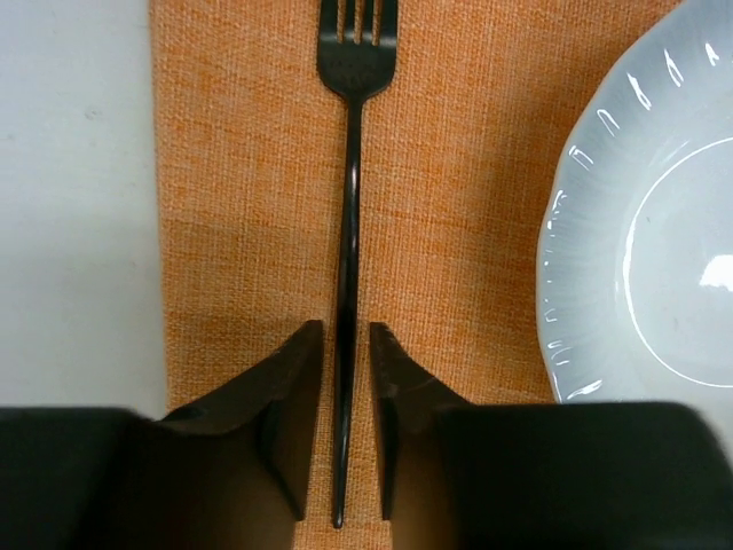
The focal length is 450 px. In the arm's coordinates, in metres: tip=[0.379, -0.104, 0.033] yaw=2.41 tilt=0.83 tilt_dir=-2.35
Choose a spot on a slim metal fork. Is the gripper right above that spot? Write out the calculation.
Slim metal fork: at (349, 229)
Where the gripper would land: (351, 327)
Error right in the image ~ 0.000 m
Error up in the image ~ 0.033 m
Image right, in the arm's axes = (cos(yaw), sin(yaw)) = (cos(2.41), sin(2.41)) = (-0.744, 0.668)
Image up, in the arm's axes = (-sin(yaw), cos(yaw)) = (-0.668, -0.744)
Move = error right * image right + error up * image up = 0.000 * (-0.744, 0.668) + 0.033 * (-0.668, -0.744) = (-0.022, -0.025) m
Goal = tip + move = (0.379, -0.104) + (-0.022, -0.025) = (0.357, -0.129) m
Distance to move = sqrt((-0.022)**2 + (-0.025)**2) = 0.033 m
Lined up (within 0.02 m)? 0.033 >= 0.02, so no
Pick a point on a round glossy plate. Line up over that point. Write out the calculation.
Round glossy plate: at (641, 229)
Where the gripper would land: (351, 327)
Error right in the image ~ 0.097 m
Error up in the image ~ 0.032 m
Image right, in the arm's axes = (cos(yaw), sin(yaw)) = (cos(2.41), sin(2.41)) = (-0.744, 0.668)
Image up, in the arm's axes = (-sin(yaw), cos(yaw)) = (-0.668, -0.744)
Move = error right * image right + error up * image up = 0.097 * (-0.744, 0.668) + 0.032 * (-0.668, -0.744) = (-0.094, 0.041) m
Goal = tip + move = (0.379, -0.104) + (-0.094, 0.041) = (0.285, -0.063) m
Distance to move = sqrt((-0.094)**2 + 0.041**2) = 0.103 m
Lined up before the move (within 0.02 m)? 0.103 >= 0.02, so no
